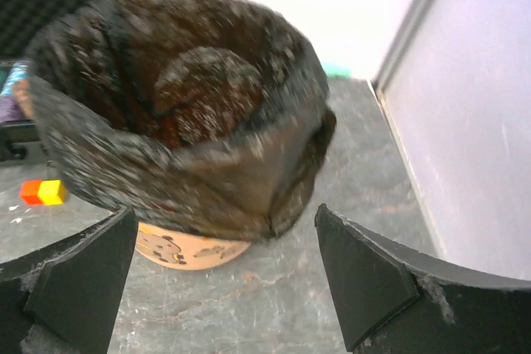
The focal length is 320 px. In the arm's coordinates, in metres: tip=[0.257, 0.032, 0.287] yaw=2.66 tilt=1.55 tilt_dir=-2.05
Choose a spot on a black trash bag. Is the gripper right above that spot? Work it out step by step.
Black trash bag: at (179, 88)
Where the gripper would land: (219, 338)
Offset right in the picture ≈ -0.057 m
Offset up in the picture ≈ 0.256 m
Picture right, in the arm's axes = (cos(yaw), sin(yaw)) = (cos(2.66), sin(2.66)) = (-0.886, 0.463)
Picture up, in the arm's axes = (-sin(yaw), cos(yaw)) = (-0.463, -0.886)
Move = offset right × picture right + offset up × picture up = -0.057 × (-0.886, 0.463) + 0.256 × (-0.463, -0.886) = (-0.068, -0.253) m
New position = tip + move = (0.257, 0.032) + (-0.068, -0.253) = (0.189, -0.221) m
Length of the move = √((-0.068)² + (-0.253)²) = 0.262 m
Lined up (within 0.02 m)? 0.262 ≥ 0.02, so no
